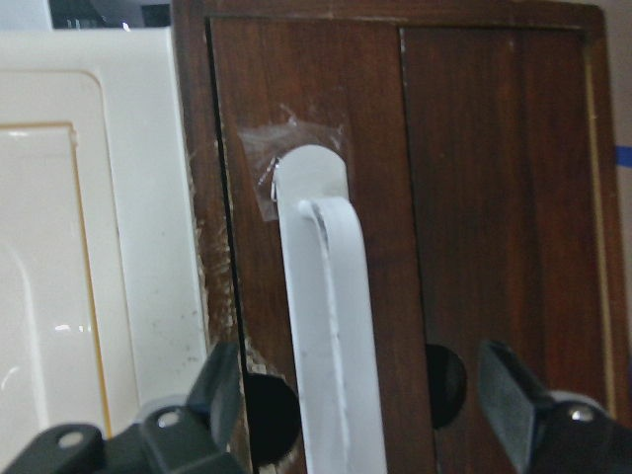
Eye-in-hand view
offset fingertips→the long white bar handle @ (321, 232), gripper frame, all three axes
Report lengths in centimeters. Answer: left by 1.3 cm, then up by 3.7 cm, then forward by 1.5 cm
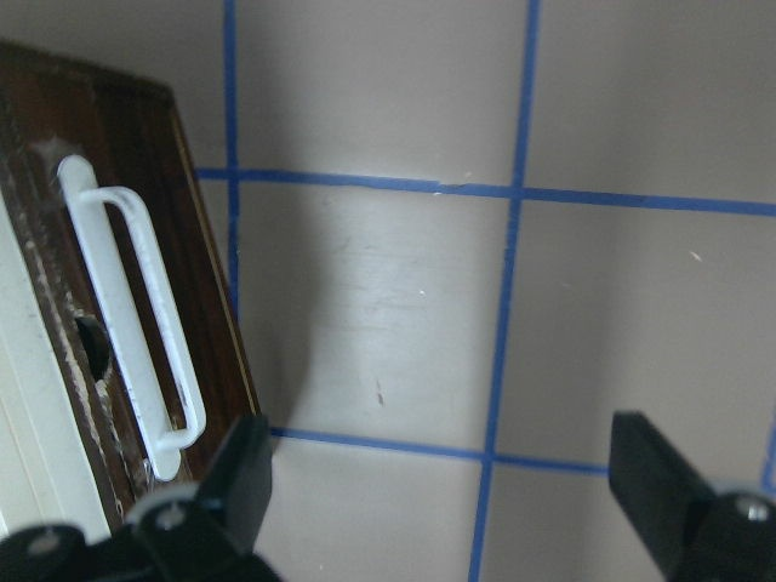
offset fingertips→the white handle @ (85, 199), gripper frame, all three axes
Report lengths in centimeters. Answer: left by 19.7 cm, then up by 5.4 cm, then forward by 18.1 cm
